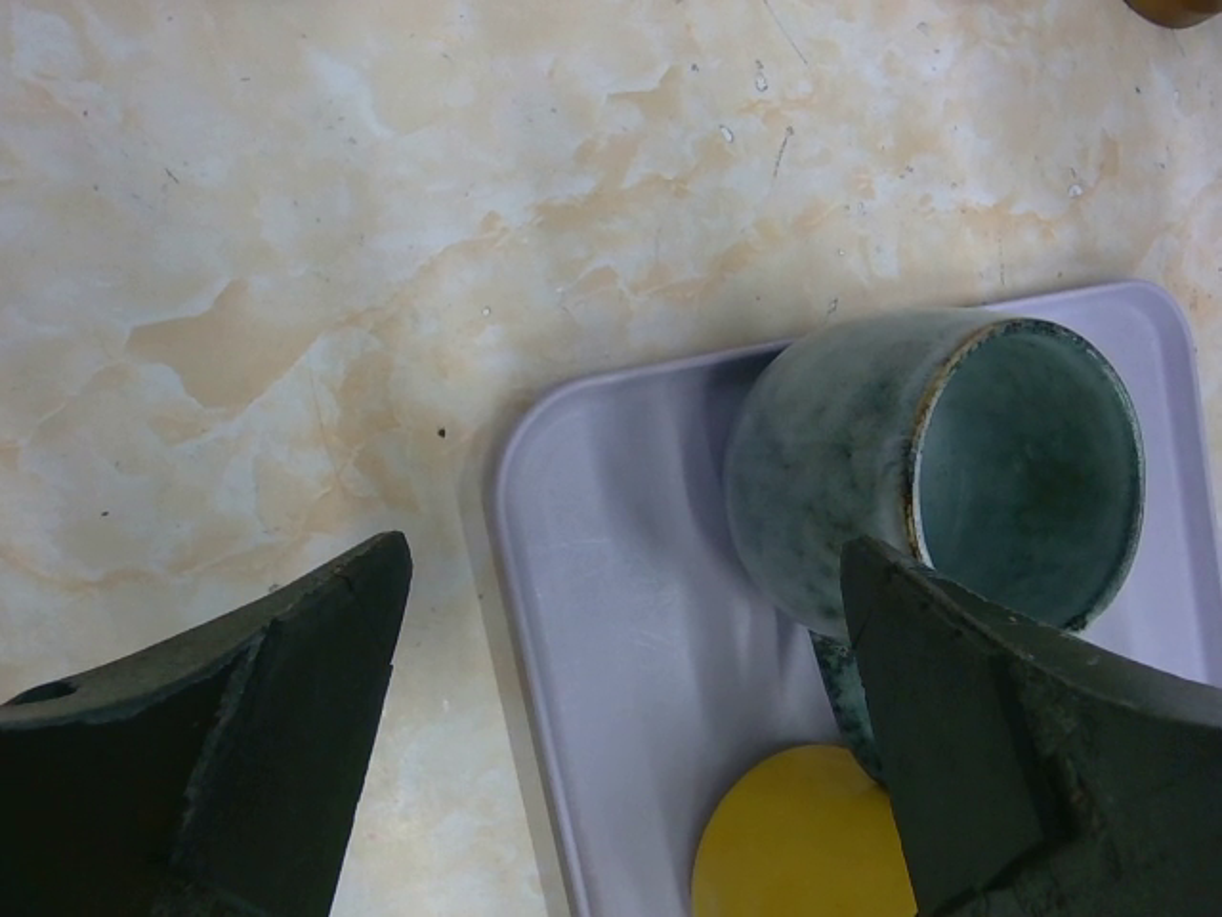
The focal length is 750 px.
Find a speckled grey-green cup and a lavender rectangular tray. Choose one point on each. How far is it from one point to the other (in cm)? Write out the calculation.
Speckled grey-green cup: pixel (969, 438), depth ≈ 23.0 cm
Lavender rectangular tray: pixel (669, 677), depth ≈ 23.2 cm
Gap in the image plane ≈ 11.9 cm
Depth gap = 23.2 - 23.0 = 0.2 cm
Straight-line distance = sqrt(gap in the image plane^2 + depth gap^2) = sqrt(11.9^2 + 0.2^2) = 11.9 cm
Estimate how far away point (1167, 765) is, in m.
0.06
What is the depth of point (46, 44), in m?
0.17
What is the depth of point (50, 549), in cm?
17.4
